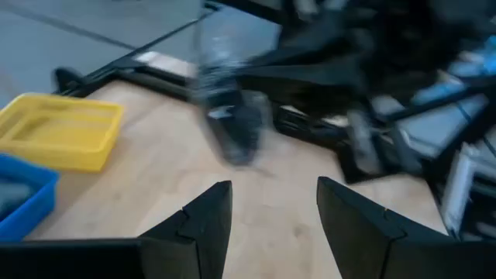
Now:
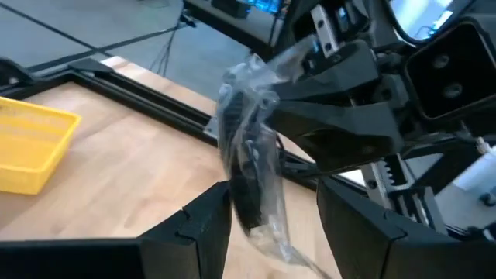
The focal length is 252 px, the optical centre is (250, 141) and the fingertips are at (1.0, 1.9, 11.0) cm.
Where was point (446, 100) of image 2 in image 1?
[410, 43]
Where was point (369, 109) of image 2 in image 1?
[335, 63]
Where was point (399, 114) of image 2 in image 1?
[368, 62]
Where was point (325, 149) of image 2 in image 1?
[310, 104]
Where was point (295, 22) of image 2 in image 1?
out of view
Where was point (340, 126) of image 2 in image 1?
[311, 81]
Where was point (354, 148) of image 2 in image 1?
[328, 98]
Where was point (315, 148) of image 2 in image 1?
[301, 104]
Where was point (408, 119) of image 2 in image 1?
[378, 66]
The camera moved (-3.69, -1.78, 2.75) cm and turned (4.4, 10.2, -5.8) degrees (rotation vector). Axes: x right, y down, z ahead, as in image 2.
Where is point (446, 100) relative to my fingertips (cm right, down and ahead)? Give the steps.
Match in image 1: (410, 43)
Lens distortion: small
Corrected for the turn = (410, 43) rotated by (-4.4, -10.2, 5.8) degrees = (357, 85)
Disparity in x = 357 − 446 = -89 px
Pixels from centre = 357 − 250 = 107 px
Depth = (focal length × move right − pixels from centre × move ahead) ÷ disparity = (252 × (-3.69) − 107 × 2.75) ÷ (-89) = (-929.88 − 294.25) ÷ (-89) = -1224.13 ÷ (-89) = 13.8 cm
Right of the camera ≈ 11.0 cm
Down from the camera ≈ -2.3 cm
From the fingertips = (right, down, depth) − fingertips = (11.0, -2.3, 13.8) − (1.0, 1.9, 11.0) = (10.0, -4.2, 2.8) cm
Between the fingers? no
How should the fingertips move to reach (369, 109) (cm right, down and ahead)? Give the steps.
Match in image 1: (335, 63)
Lens distortion: small
Corrected for the turn = (335, 63) rotated by (-4.4, -10.2, 5.8) degrees = (292, 93)
Disparity in x = 292 − 369 = -77 px
Pixels from centre = 292 − 250 = 42 px
Depth = (focal length × move right − pixels from centre × move ahead) ÷ disparity = (252 × (-3.69) − 42 × 2.75) ÷ (-77) = (-929.88 − 115.5) ÷ (-77) = -1045.38 ÷ (-77) = 13.6 cm
Right of the camera = (x − centre x) × depth ÷ focal length = (369 − 250) × 13.6 ÷ 252 = 6.4 cm
Down from the camera = (y − centre y) × depth ÷ focal length = (109 − 141) × 13.6 ÷ 252 = -1.7 cm
From the fingertips = (right, down, depth) − fingertips = (6.4, -1.7, 13.6) − (1.0, 1.9, 11.0) = (5.4, -3.6, 2.6) cm
Between the fingers? no
